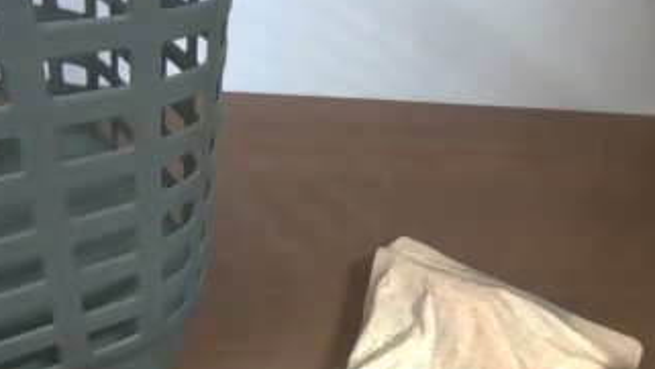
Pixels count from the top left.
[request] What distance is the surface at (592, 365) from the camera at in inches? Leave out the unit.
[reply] 12.3
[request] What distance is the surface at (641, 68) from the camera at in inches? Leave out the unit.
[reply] 24.8
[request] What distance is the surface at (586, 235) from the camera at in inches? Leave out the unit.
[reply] 17.9
